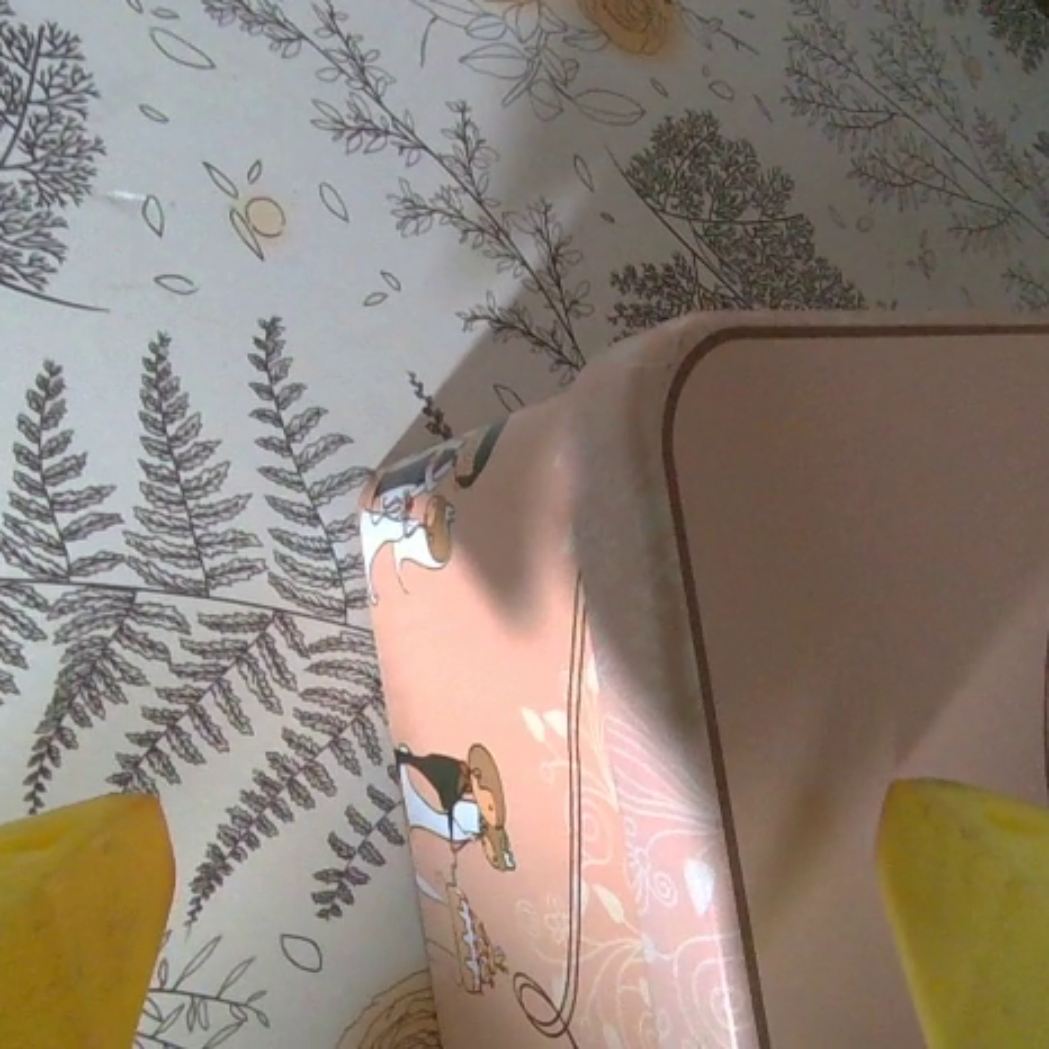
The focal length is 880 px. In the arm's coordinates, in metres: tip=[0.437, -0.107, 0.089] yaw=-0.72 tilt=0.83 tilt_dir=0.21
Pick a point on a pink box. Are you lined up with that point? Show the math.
Pink box: at (906, 577)
Where the gripper would land if lowered straight down: (302, 770)
Offset right in the image ≈ 0.045 m
Offset up in the image ≈ 0.028 m
Image right, in the arm's axes = (cos(yaw), sin(yaw)) = (cos(-0.72), sin(-0.72)) = (0.752, -0.659)
Image up, in the arm's axes = (-sin(yaw), cos(yaw)) = (0.659, 0.752)
Move = offset right * image right + offset up * image up = 0.045 * (0.752, -0.659) + 0.028 * (0.659, 0.752) = (0.052, -0.009) m
Goal = tip + move = (0.437, -0.107) + (0.052, -0.009) = (0.489, -0.116) m
Distance to move = sqrt(0.052^2 + (-0.009)^2) = 0.053 m
Lined up (within 0.02 m)? 0.053 >= 0.02, so no
